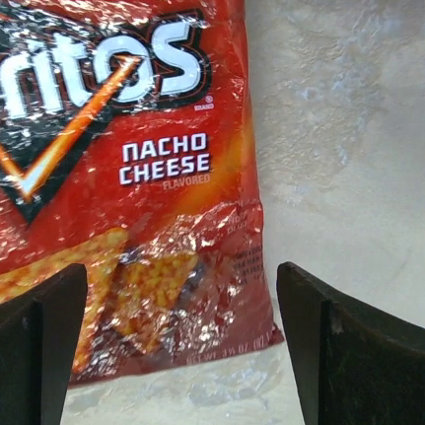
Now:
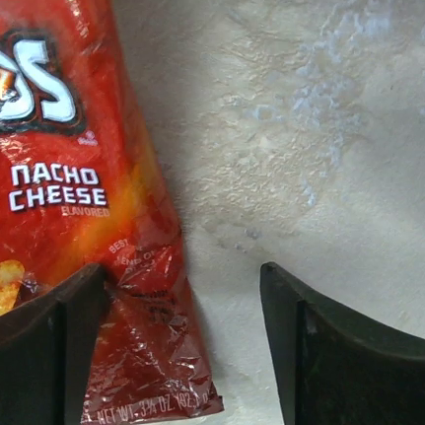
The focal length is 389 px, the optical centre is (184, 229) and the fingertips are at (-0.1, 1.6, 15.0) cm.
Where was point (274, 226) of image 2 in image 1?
[317, 182]
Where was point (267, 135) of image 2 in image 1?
[313, 111]
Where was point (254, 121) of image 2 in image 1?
[304, 100]
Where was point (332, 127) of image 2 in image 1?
[360, 102]
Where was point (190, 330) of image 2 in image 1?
[263, 281]
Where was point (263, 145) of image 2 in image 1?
[310, 118]
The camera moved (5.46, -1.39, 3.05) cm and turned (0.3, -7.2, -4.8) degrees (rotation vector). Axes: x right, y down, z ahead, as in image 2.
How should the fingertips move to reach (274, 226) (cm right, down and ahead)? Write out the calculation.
Same point in image 1: (317, 182)
Lens distortion: small
Without the rotation = (317, 182) rotated by (-0.3, 7.2, 4.8) degrees = (378, 196)
Shift in x = 378 - 274 = 104 px
Pixels from centre = 378 - 184 = 194 px
Depth = (focal length · move right - pixels from centre · move ahead) / shift = (389 · 5.46 - 194 · 3.05) / 104 = (2123.94 - 591.7) / 104 = 1532.24 / 104 = 14.7 cm
Right of the camera = (x - centre x) · depth / focal length = (274 - 184) · 14.7 / 389 = 3.4 cm
Down from the camera = (y - centre y) · depth / focal length = (226 - 229) · 14.7 / 389 = -0.1 cm
From the fingertips = (right, down, depth) - fingertips = (3.4, -0.1, 14.7) - (-0.1, 1.6, 15.0) = (3.5, -1.7, -0.3) cm
Between the fingers? maybe
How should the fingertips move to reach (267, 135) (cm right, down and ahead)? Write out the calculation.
Same point in image 1: (313, 111)
Lens distortion: small
Without the rotation = (313, 111) rotated by (-0.3, 7.2, 4.8) degrees = (380, 121)
Shift in x = 380 - 267 = 113 px
Pixels from centre = 380 - 184 = 196 px
Depth = (focal length · move right - pixels from centre · move ahead) / shift = (389 · 5.46 - 196 · 3.05) / 113 = (2123.94 - 597.8) / 113 = 1526.14 / 113 = 13.5 cm
Right of the camera = (x - centre x) · depth / focal length = (267 - 184) · 13.5 / 389 = 2.9 cm
Down from the camera = (y - centre y) · depth / focal length = (135 - 229) · 13.5 / 389 = -3.3 cm
From the fingertips = (right, down, depth) - fingertips = (2.9, -3.3, 13.5) - (-0.1, 1.6, 15.0) = (3.0, -4.9, -1.5) cm
Between the fingers? no
